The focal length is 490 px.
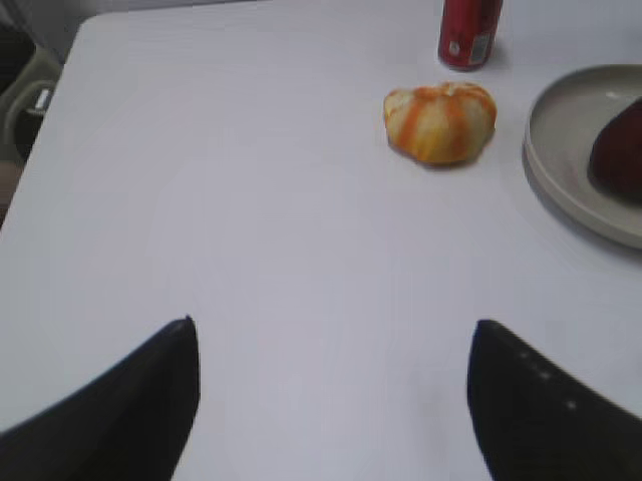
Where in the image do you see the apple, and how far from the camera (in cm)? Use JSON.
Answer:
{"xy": [617, 150], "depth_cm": 38.6}

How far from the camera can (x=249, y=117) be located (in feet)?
1.72

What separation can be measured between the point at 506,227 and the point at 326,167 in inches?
6.77

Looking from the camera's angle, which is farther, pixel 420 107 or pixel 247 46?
pixel 247 46

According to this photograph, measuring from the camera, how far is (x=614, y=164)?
15.43 inches

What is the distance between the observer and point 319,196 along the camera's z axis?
0.45 meters

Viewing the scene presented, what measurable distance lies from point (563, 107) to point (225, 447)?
1.386 feet

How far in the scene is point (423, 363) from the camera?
1.160 feet

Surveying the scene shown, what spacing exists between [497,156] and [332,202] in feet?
0.54

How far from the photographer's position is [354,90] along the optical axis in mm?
542

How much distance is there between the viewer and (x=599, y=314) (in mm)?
372

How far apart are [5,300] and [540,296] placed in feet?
1.40

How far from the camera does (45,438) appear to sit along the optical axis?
0.231 feet

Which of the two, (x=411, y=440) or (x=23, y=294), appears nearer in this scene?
(x=411, y=440)

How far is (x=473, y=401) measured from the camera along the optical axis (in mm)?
115

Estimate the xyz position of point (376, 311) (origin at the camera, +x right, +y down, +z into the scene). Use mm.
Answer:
(41, 65, 380)

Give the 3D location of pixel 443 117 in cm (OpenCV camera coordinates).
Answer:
(10.5, -9.5, 43.1)

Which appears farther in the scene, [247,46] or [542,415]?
[247,46]
